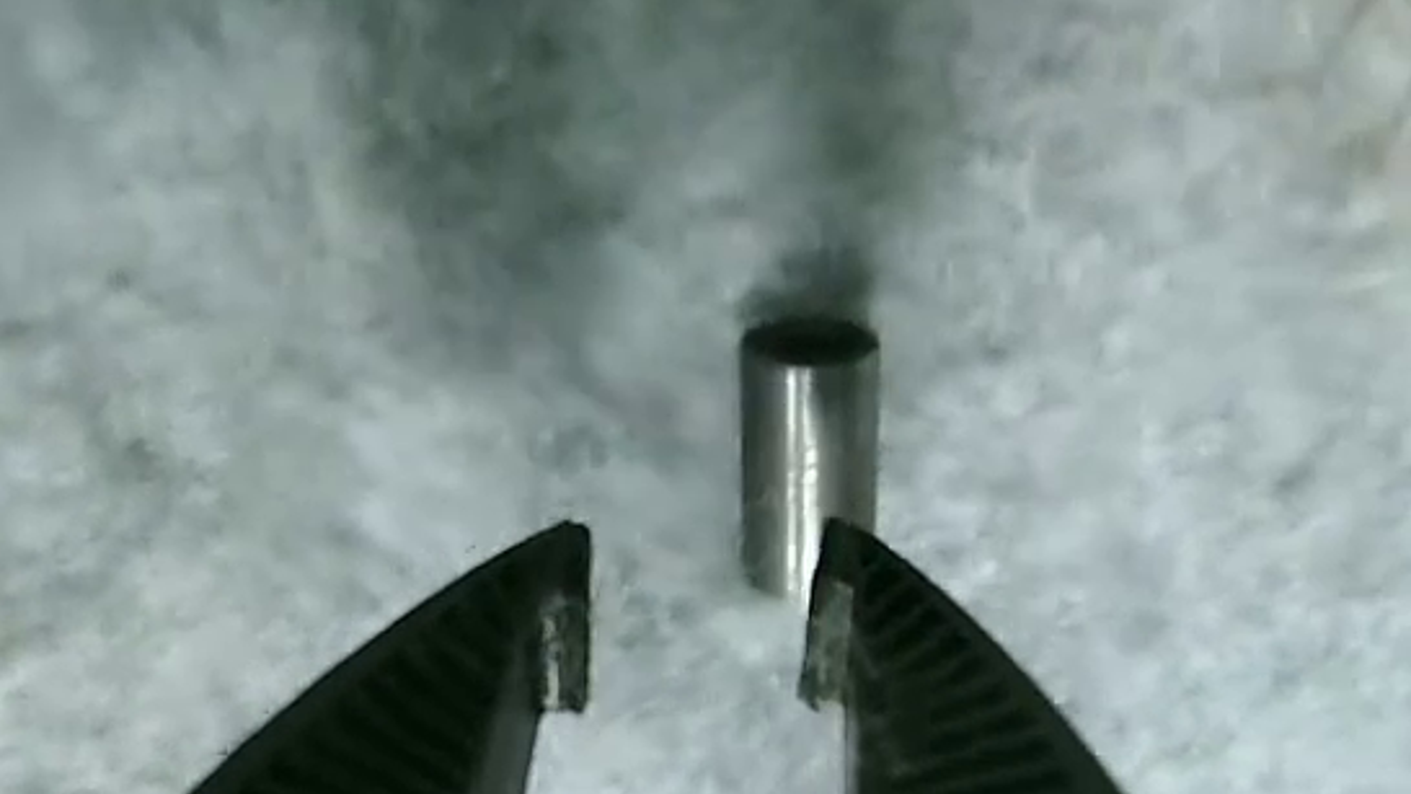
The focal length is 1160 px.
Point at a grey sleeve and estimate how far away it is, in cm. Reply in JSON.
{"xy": [807, 453], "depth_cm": 14.4}
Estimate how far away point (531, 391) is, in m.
0.144
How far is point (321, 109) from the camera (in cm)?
12.7
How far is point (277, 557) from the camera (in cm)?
14.2
